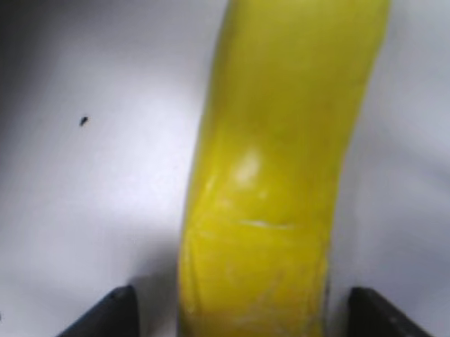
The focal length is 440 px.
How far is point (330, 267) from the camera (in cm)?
11.6
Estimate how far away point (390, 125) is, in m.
0.11
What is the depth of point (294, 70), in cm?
9.4
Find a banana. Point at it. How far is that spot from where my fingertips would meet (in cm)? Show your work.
Where the fingertips would meet: pixel (243, 322), depth ≈ 12.0 cm
Banana: pixel (269, 208), depth ≈ 9.7 cm
Forward = object depth - fingertip depth = 9.7 - 12.0 = -2.3 cm
Right of the fingertips ≈ 0.5 cm
Down from the fingertips ≈ -3.1 cm
Distance = sqrt(forward^2 + right^2 + down^2) = sqrt((-2.3)^2 + 0.5^2 + (-3.1)^2) = 3.9 cm
